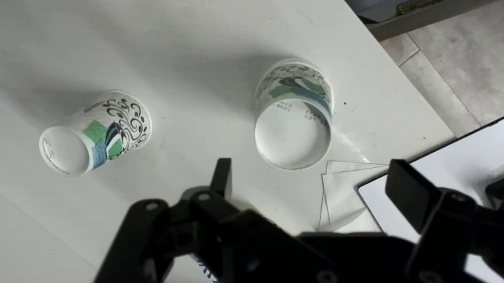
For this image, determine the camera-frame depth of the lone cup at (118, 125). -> About 0.349m.
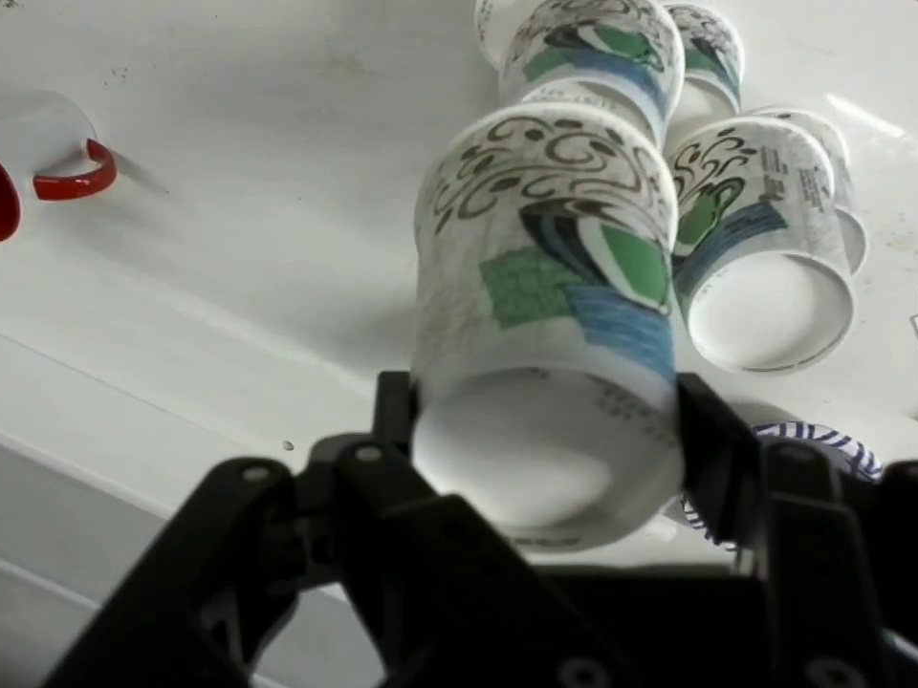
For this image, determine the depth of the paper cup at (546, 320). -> About 0.147m.
